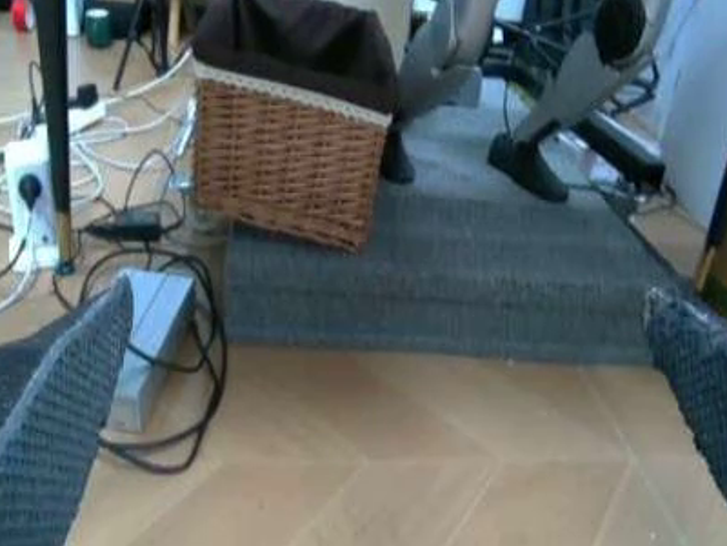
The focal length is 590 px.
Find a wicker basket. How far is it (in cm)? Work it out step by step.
Position in the image: (286, 155)
Endpoints: (201, 136), (374, 183)
Span in pixels = sqrt((374 - 201)^2 + (183 - 136)^2) = 179 px
Actual span ≈ 28.0 cm
Depth = focal length * actual span / span in pixels = 590 * 28.0 / 179 = 92.3 cm
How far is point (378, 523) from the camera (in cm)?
75.6
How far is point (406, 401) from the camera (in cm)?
92.4
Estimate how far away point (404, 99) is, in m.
1.13
